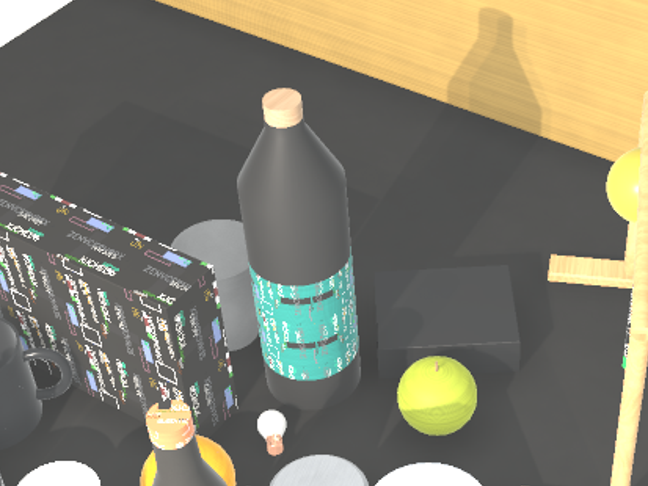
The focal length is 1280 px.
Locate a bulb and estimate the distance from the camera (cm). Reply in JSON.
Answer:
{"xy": [272, 430], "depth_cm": 111.9}

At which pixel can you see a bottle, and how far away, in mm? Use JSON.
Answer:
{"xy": [300, 259], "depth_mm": 1039}

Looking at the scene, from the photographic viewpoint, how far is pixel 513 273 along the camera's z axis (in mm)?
1276

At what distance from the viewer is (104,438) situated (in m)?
1.155

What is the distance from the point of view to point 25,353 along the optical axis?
1133 mm

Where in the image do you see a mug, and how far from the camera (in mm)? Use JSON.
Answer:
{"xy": [2, 392], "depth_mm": 1116}

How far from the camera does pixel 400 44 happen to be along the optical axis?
1492 mm

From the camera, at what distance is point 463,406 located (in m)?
1.091

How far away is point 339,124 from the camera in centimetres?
148.4

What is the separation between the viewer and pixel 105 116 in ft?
5.012
